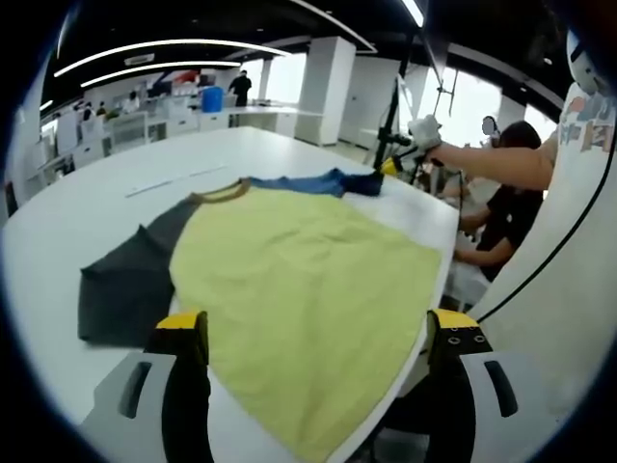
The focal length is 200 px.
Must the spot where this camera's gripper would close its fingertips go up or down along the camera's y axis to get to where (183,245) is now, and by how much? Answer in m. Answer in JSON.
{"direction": "up", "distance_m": 0.026}

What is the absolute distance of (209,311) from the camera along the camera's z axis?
0.594 ft

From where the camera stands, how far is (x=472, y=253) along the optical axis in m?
0.64

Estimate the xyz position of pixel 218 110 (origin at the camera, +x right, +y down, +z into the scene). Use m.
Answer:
(-1.268, -1.516, 2.106)

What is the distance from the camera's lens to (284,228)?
0.32 meters

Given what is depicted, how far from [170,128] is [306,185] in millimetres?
2167

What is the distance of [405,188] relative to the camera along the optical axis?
0.61m

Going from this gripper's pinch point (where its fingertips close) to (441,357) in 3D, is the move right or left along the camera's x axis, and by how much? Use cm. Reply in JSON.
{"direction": "right", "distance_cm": 5.6}

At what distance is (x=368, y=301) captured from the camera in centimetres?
23.2

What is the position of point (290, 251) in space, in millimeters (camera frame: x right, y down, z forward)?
(-36, 32, 282)

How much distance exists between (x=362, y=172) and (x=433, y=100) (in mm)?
4277

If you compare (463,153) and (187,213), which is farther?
(463,153)

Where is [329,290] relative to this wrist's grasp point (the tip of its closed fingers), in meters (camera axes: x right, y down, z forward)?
(0.018, 0.025, 0.113)

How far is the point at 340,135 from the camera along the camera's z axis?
4.84 meters

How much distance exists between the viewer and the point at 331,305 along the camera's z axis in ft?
0.72

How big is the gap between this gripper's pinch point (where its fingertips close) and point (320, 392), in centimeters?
9.4

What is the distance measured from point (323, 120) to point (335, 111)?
0.40 metres

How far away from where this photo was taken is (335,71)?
3.28m

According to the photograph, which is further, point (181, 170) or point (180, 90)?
point (180, 90)

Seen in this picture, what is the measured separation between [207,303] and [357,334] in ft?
0.54

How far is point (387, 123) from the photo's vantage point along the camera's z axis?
30.48 inches

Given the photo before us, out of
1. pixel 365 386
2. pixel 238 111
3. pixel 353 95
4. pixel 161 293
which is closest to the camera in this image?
pixel 365 386

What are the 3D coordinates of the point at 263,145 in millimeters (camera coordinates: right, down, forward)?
(-210, -328, 748)

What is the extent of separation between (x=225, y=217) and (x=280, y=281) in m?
0.16

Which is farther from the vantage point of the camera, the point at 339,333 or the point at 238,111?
the point at 238,111

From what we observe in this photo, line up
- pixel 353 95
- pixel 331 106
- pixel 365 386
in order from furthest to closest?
pixel 353 95 > pixel 331 106 > pixel 365 386

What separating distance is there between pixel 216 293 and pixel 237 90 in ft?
15.67
